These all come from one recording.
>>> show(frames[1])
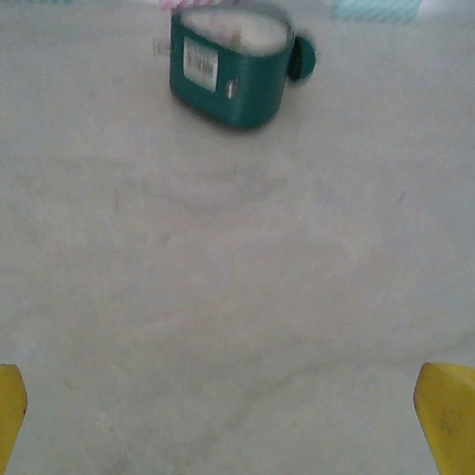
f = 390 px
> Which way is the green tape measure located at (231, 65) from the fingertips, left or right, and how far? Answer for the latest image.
right: 9 millimeters
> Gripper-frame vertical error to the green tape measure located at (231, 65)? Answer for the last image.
up: 64 millimeters
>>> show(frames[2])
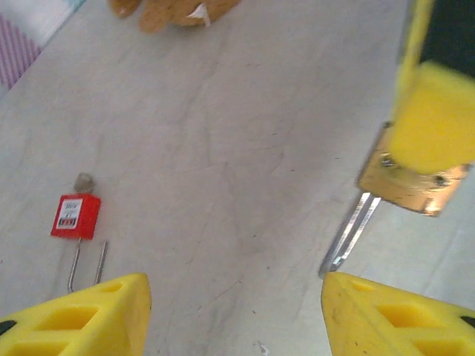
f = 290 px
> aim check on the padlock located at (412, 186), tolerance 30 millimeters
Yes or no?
no
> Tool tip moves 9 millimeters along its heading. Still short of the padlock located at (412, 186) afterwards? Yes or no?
yes
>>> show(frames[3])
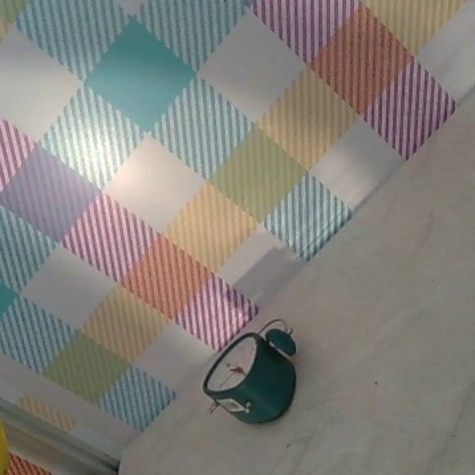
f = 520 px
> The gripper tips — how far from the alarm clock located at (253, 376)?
415 millimeters
